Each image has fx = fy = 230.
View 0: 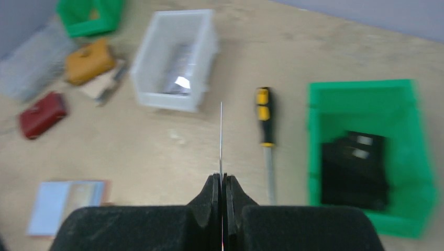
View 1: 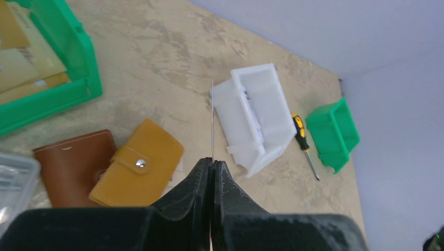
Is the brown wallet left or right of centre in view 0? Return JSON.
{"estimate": "left"}
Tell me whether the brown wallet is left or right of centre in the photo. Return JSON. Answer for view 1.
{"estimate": "left"}
